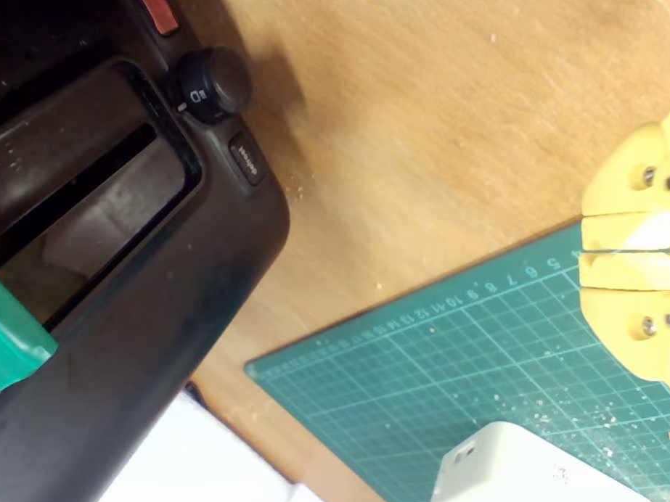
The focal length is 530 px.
Before the grasp: does the knob fit within a 0.77 inches grip aperture?
A. Yes
B. No
B

